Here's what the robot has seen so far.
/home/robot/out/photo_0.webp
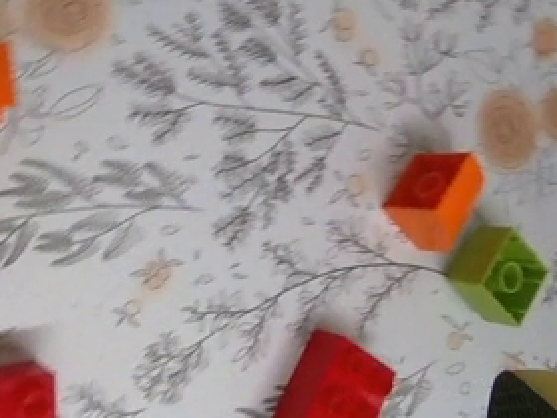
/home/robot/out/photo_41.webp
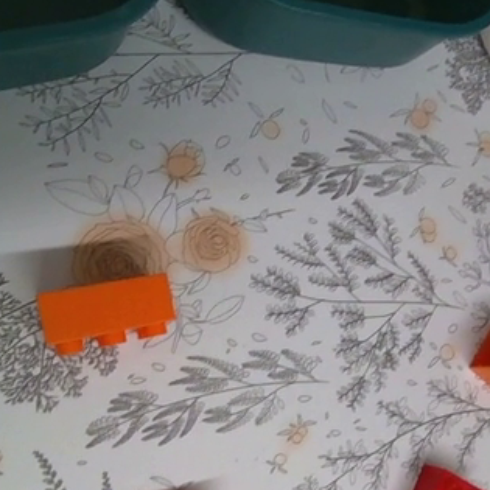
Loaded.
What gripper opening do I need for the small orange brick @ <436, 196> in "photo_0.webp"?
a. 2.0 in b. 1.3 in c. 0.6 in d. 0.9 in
b.
